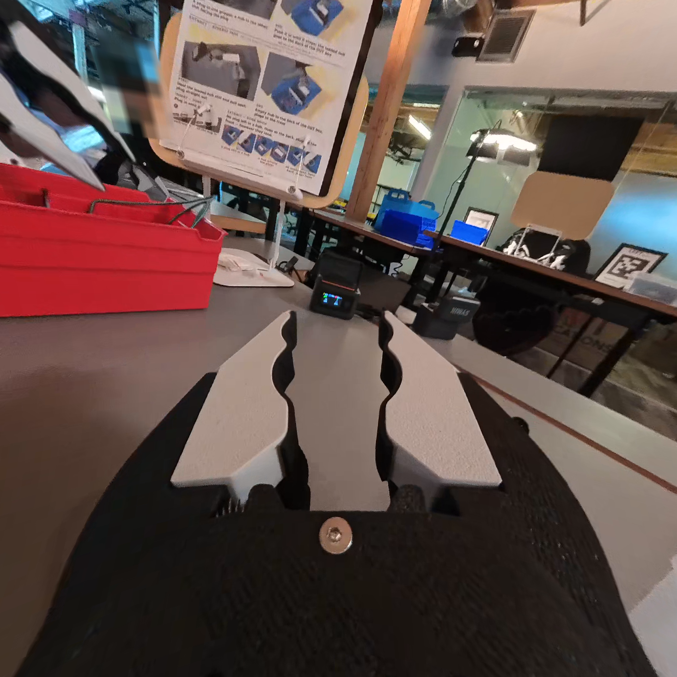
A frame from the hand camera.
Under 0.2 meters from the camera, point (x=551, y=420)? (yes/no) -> no
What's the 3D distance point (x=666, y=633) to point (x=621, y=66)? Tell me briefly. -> Approximately 4.195 meters.
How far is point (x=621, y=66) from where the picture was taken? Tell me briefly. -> Approximately 2.511 meters.
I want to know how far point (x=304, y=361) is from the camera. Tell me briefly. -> 0.327 meters or so.
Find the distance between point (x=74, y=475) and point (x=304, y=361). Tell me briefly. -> That's roughly 0.206 meters.
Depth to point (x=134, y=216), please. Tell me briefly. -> Approximately 0.426 meters.
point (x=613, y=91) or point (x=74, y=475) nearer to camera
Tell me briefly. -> Point (x=74, y=475) is closer to the camera.
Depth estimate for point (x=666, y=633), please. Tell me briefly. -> Maybe 0.138 meters.
